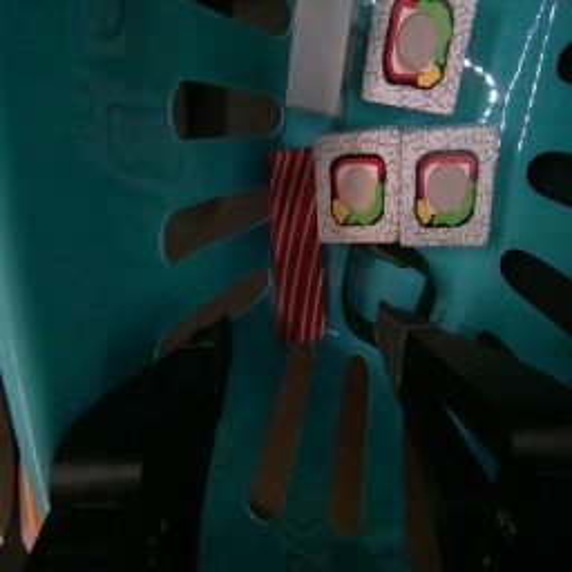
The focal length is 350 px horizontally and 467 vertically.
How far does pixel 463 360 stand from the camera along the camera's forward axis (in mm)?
94

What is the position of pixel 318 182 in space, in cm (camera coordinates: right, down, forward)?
(1.6, -3.7, 16.7)

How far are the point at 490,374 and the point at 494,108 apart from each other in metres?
0.108

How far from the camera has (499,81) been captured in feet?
0.493

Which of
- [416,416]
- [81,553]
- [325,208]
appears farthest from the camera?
[325,208]

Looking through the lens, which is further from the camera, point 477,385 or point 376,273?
point 376,273

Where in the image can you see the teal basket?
[135,202]

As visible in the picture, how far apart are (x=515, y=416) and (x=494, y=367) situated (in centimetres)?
1.8

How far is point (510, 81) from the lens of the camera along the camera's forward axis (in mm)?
149

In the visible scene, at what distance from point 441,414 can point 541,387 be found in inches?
1.53

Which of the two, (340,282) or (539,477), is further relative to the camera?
(340,282)

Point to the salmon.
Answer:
[298,235]

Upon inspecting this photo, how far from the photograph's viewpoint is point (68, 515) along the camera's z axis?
70 millimetres

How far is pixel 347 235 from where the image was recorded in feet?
0.557

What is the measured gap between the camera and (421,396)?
0.390 ft

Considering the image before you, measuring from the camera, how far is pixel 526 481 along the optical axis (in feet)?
0.230

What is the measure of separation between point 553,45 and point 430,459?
13.5 cm

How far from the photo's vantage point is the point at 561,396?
0.248 ft

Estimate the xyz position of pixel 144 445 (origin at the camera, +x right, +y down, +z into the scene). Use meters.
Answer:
(-0.029, 0.024, 0.071)
